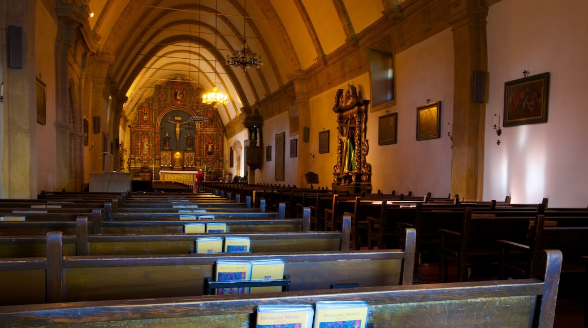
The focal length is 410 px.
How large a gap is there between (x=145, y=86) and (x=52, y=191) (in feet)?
79.0

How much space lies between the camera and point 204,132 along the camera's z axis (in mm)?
32219

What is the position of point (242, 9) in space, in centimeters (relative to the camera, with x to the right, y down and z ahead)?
(-225, -677, 1811)

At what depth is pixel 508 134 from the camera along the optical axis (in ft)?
22.5

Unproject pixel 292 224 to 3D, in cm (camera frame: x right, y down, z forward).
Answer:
(-2, 48, 330)

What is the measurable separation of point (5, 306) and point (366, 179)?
35.5 ft

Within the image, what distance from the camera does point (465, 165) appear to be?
7.46m

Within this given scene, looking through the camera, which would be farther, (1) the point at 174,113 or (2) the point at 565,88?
(1) the point at 174,113

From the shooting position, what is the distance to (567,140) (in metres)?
5.82

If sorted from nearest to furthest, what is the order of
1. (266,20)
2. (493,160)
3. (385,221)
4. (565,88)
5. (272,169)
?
(385,221) < (565,88) < (493,160) < (266,20) < (272,169)

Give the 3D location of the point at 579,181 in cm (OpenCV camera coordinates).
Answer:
(389, 23, 561)

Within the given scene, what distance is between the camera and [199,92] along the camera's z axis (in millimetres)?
31734

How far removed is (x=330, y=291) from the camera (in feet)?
4.09

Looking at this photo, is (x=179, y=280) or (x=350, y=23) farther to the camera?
(x=350, y=23)

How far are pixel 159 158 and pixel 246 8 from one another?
16.7 m

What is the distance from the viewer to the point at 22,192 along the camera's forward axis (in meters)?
6.36

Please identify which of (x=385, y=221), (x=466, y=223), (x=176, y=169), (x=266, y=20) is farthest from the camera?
(x=176, y=169)

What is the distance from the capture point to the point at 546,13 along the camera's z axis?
6.24 m

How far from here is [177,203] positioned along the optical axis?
5188mm

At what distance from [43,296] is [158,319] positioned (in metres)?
0.79

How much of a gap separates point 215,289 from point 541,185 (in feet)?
20.1

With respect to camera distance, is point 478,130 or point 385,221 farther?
point 478,130

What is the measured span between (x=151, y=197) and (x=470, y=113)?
575cm
